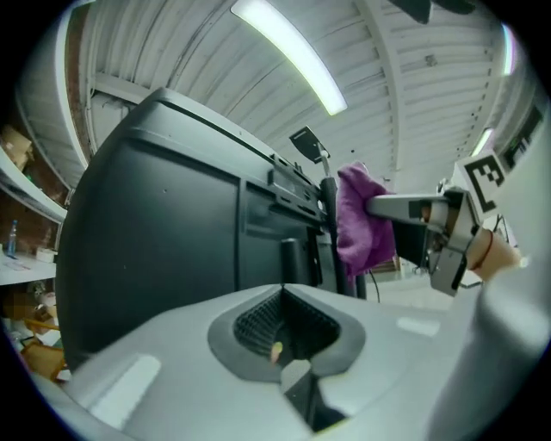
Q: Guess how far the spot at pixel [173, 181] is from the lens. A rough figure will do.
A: roughly 17 centimetres
